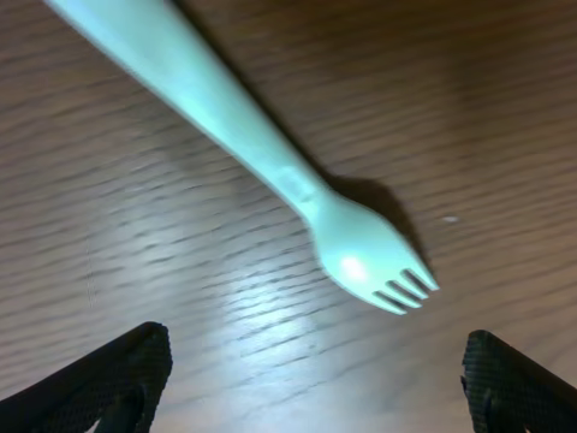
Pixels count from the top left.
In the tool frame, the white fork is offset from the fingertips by 4.5 cm left, 7.3 cm up and 3.8 cm forward.
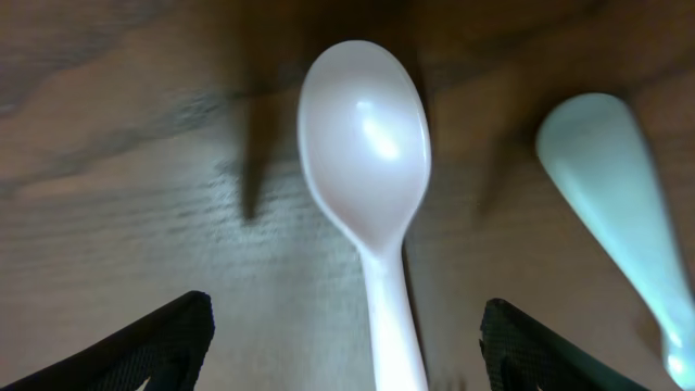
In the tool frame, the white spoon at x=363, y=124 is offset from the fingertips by 0.5 cm right, 5.1 cm up and 1.2 cm forward.
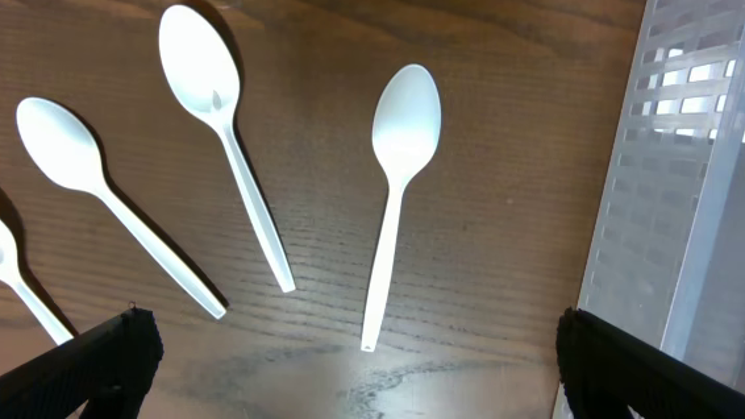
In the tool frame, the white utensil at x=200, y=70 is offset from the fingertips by 8.2 cm left, 2.5 cm up and 16.4 cm forward.
